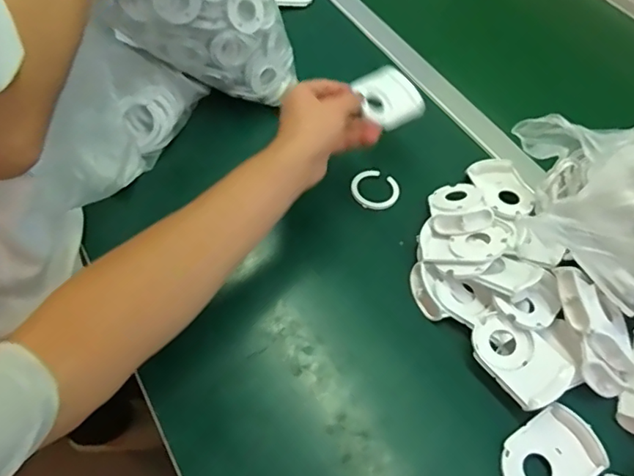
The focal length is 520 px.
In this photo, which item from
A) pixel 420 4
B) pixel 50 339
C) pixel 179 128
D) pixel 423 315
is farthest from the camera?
pixel 420 4

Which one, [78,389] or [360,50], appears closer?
[78,389]

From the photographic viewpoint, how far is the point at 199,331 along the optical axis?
48.1 centimetres

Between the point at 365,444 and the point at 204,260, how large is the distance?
0.190 meters

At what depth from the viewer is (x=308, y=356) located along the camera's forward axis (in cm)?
45.0

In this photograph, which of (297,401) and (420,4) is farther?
(420,4)

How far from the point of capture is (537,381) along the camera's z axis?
43.0 cm

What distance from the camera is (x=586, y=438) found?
0.416 m

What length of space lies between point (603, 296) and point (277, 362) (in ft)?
1.038

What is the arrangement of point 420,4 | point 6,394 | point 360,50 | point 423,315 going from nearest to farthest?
point 6,394
point 423,315
point 360,50
point 420,4

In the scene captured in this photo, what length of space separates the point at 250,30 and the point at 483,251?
1.097ft

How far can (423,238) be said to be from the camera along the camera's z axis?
1.678ft

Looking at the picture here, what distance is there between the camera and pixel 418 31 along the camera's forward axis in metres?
1.251

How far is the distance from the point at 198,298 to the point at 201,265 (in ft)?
0.083

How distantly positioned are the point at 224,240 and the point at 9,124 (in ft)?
0.526

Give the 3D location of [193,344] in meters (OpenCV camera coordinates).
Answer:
(-0.108, 0.094, 0.473)

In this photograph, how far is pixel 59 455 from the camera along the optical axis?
49.34 inches

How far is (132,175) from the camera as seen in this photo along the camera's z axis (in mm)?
529

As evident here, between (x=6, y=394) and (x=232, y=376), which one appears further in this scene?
(x=232, y=376)

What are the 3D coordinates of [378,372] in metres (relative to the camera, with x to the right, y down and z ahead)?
(0.053, 0.115, 0.446)

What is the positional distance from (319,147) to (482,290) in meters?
0.206

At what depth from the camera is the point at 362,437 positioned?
1.364 ft

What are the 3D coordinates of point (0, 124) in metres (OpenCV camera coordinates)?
(-0.187, -0.067, 0.320)
